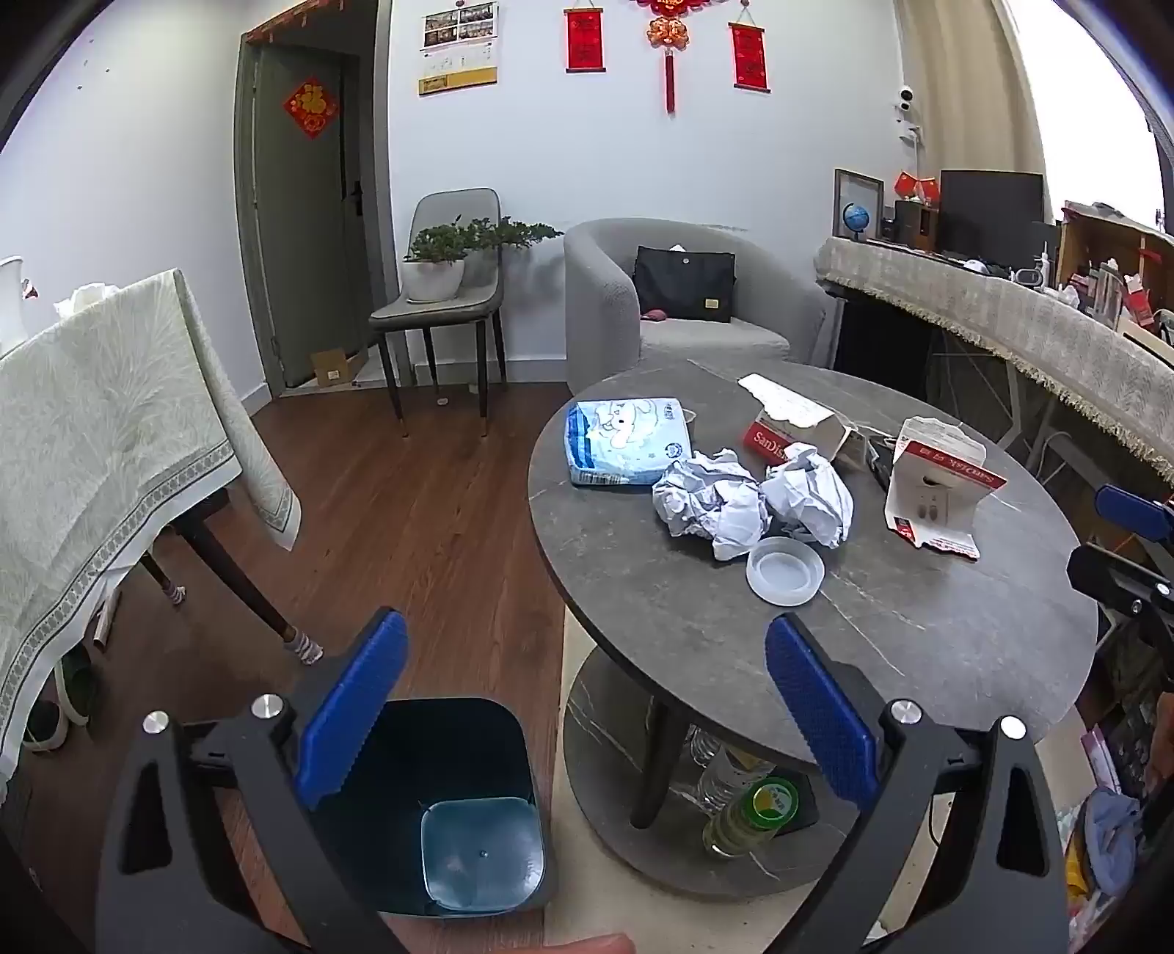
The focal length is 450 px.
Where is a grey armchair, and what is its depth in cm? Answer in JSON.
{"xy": [780, 312], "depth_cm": 118.1}
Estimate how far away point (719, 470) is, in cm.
22.3
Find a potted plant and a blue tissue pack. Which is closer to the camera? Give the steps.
Potted plant: pixel (434, 266), depth ≈ 124.7 cm
Blue tissue pack: pixel (617, 442), depth ≈ 28.2 cm
Compare the depths: 28.2 < 124.7
Closer to the camera: blue tissue pack
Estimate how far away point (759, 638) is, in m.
0.18
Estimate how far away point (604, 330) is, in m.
1.01
